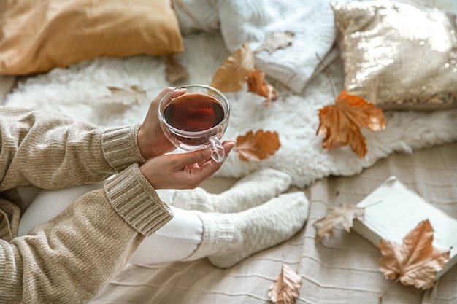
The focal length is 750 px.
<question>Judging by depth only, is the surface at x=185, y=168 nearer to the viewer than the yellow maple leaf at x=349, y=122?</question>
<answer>yep</answer>
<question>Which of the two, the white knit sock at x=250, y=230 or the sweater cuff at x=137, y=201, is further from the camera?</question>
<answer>the white knit sock</answer>
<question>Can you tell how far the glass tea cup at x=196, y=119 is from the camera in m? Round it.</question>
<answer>1.06 meters</answer>
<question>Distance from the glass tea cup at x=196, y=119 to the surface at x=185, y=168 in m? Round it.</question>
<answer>0.08 meters</answer>
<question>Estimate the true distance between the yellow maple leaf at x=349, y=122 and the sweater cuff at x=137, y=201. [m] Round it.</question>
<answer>0.50 meters</answer>
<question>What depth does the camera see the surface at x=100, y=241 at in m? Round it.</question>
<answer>1.06 meters</answer>
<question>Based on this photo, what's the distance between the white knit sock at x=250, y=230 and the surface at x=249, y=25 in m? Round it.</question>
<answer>0.46 meters</answer>
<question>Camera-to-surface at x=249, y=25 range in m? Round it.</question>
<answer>1.53 meters</answer>
